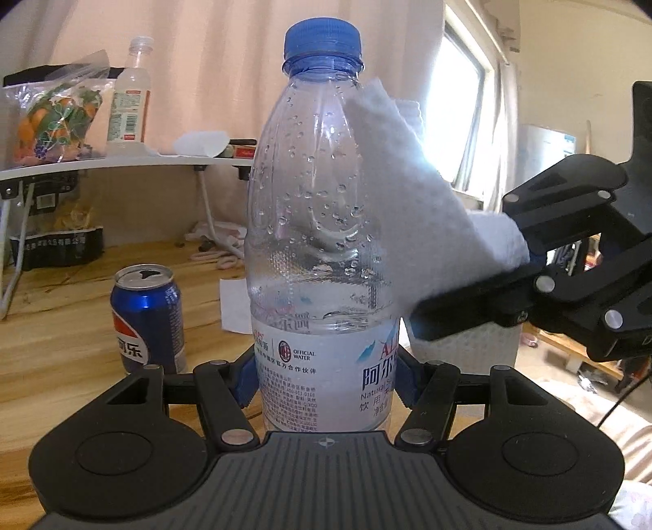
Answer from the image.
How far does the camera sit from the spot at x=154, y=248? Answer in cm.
60.5 cm, roughly.

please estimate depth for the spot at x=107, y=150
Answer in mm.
Around 331 mm.

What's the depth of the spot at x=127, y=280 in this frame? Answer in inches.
8.2 in from the camera.

